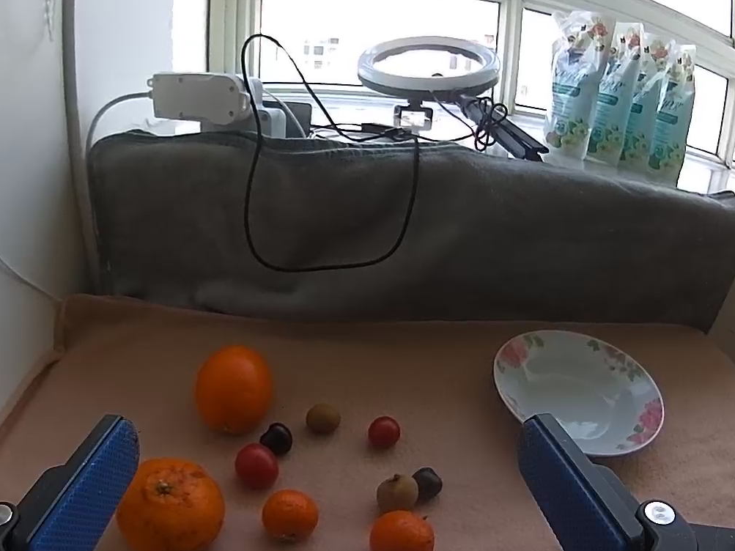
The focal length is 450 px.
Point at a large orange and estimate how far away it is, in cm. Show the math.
Position in the image: (234, 388)
Edges: (196, 380), (272, 399)
Size in pixels = sqrt((272 - 196)^2 + (399 - 380)^2) = 78 px
Physical size ≈ 6.3 cm
Distance = focal length * physical size / size in pixels = 450 * 6.3 / 78 = 36.3 cm
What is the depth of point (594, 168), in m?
0.58
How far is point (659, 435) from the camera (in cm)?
33.7
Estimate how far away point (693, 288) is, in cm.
45.7
